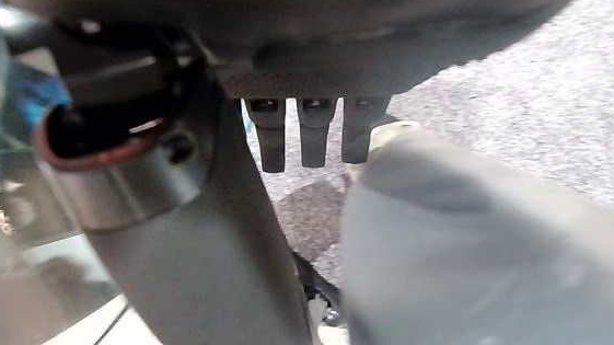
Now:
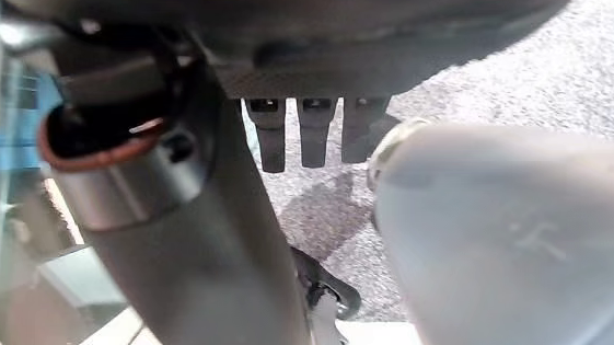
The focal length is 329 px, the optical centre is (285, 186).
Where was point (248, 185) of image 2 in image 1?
on the gripper
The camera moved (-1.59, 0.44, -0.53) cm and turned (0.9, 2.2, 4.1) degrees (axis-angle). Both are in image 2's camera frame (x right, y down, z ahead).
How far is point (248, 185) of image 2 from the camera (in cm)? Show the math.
In image 1: it moves with the camera, so can't triangulate
Estimated depth ≈ 8.0 cm
